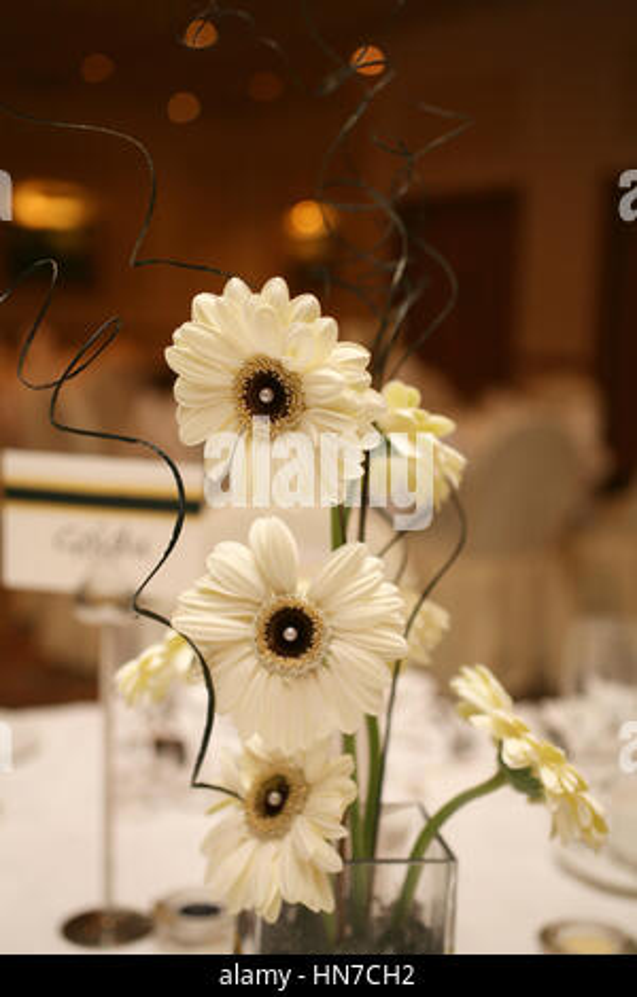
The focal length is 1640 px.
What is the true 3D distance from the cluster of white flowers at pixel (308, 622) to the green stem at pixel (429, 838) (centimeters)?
Roughly 17.3 cm.
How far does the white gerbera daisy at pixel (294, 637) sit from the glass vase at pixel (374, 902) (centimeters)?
Roughly 17.7 cm.
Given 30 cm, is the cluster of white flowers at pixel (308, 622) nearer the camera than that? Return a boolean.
False
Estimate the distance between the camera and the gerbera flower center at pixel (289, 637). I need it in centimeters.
Roughly 70.8 cm.
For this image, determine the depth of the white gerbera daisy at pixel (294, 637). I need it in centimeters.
Roughly 70.9 cm.
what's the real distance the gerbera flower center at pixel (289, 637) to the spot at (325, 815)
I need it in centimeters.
Roughly 9.0 cm.
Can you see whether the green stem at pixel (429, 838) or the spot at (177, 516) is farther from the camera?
The spot at (177, 516).
